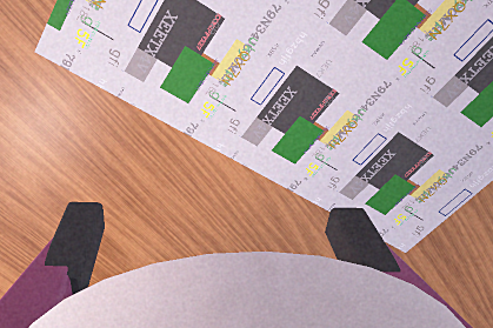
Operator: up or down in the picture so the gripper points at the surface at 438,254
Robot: Down.
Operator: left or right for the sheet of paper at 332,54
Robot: Right.
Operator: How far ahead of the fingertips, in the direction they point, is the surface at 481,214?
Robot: Approx. 5.2 in.
